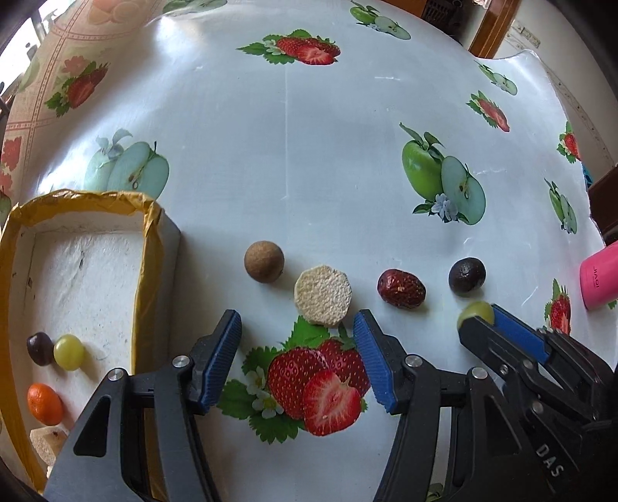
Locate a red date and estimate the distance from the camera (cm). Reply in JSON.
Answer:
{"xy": [401, 288], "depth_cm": 11.9}

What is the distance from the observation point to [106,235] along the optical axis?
0.129m

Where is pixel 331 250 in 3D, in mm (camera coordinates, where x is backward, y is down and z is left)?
(-137, -2, -20)

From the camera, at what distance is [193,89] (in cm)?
14.3

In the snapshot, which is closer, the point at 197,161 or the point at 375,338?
the point at 375,338

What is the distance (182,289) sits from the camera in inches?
4.97

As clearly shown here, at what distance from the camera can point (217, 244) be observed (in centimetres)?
13.4

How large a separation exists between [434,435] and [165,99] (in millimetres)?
247

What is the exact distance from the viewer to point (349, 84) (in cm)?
15.8

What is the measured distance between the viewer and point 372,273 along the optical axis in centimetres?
13.5

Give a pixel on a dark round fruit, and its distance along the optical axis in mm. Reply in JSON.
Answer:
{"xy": [467, 276], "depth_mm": 121}

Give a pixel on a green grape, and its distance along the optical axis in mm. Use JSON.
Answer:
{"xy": [476, 313], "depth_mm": 112}

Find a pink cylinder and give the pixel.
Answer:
(600, 280)

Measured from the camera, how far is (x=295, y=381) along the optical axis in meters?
0.116

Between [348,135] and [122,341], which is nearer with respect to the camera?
[122,341]

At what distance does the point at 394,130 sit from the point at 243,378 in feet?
0.645

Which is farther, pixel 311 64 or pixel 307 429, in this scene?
pixel 311 64

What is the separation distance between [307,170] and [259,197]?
3.5 centimetres

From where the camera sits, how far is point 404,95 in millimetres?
166

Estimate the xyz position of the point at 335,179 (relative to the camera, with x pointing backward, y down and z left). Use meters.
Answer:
(-0.145, -0.047, -0.024)

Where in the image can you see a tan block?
(44, 442)

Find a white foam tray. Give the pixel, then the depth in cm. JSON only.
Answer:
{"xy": [158, 247], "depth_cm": 10.4}

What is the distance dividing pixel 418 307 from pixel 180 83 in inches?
9.65
